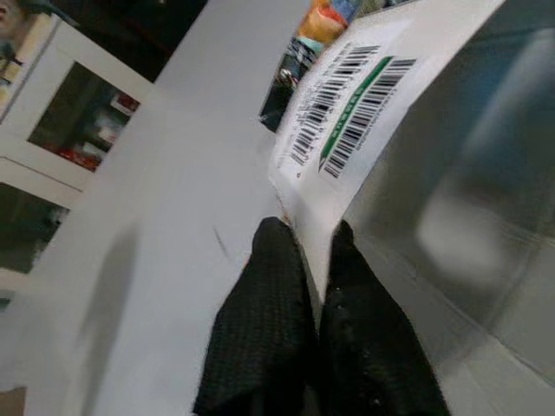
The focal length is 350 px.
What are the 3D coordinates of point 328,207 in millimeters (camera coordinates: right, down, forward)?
(11, 1, 76)

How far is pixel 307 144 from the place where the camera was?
103 mm

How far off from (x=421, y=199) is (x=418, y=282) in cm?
2.7

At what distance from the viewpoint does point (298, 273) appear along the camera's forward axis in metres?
0.07

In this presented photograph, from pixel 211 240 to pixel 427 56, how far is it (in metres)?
0.17

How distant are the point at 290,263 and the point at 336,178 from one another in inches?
0.86

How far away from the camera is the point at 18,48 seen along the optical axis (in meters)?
0.86

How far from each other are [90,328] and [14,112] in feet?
2.68

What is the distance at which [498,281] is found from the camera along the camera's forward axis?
8.6 centimetres

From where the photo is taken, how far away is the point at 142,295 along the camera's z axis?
247mm

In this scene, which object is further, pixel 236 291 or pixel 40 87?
pixel 40 87

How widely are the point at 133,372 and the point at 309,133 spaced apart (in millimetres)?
186

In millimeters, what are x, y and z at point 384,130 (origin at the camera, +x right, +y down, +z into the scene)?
(21, -14, 69)

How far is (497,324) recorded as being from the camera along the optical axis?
8.2 cm

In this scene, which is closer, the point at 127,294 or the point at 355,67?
the point at 355,67

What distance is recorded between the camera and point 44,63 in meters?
0.85

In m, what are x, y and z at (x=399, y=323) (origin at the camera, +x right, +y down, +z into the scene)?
(0.021, 0.021, 0.062)

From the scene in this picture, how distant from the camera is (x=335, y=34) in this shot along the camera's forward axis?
158 mm

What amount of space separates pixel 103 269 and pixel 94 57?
28.83 inches

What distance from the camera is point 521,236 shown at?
0.285 feet

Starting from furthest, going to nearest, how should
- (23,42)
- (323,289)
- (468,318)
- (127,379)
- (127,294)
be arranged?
(23,42) → (127,294) → (127,379) → (468,318) → (323,289)

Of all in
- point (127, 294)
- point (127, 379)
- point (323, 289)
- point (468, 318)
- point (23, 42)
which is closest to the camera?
point (323, 289)

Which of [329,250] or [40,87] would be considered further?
[40,87]
